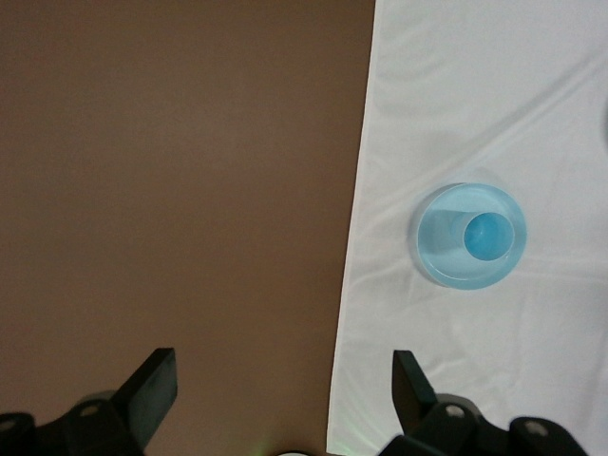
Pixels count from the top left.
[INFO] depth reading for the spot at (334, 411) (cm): 71
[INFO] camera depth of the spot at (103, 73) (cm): 61
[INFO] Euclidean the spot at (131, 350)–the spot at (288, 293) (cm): 32
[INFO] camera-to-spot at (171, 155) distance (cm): 63
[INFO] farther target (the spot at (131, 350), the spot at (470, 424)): spot at (131, 350)
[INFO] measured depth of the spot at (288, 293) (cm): 67
